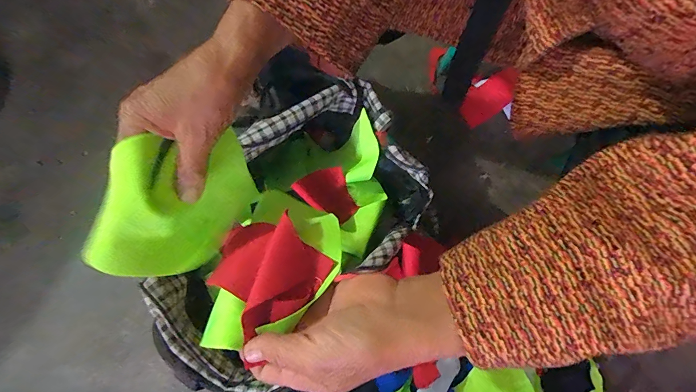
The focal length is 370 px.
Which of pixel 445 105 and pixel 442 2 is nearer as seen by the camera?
pixel 442 2

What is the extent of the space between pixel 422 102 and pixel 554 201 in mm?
567

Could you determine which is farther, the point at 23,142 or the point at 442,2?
the point at 23,142

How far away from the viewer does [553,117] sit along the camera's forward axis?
14.31 inches

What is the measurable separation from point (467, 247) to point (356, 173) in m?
0.35

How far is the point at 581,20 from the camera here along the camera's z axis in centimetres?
30.4

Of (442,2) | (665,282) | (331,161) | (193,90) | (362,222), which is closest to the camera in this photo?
(665,282)

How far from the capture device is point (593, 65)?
319 mm

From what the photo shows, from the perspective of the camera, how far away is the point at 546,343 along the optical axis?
0.682 ft

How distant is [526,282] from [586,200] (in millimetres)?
67

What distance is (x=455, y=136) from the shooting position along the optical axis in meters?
0.76

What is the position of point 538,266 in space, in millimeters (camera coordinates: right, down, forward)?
(108, 40, 209)

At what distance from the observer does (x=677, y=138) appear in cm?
20.5

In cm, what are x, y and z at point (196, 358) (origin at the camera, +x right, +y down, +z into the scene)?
(-19.3, 20.7, 47.2)

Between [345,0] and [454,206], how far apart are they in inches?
21.08

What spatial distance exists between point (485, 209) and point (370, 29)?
0.50m

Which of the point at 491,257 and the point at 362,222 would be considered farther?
the point at 362,222

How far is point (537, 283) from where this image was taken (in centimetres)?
20.7

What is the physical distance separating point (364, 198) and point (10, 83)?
2.472 ft

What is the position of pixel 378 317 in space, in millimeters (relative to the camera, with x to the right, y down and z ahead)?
(18, 73, 223)

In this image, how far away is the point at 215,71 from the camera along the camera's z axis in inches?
9.71

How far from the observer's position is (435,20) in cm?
39.5

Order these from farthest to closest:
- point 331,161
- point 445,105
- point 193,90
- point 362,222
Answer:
point 445,105 → point 331,161 → point 362,222 → point 193,90
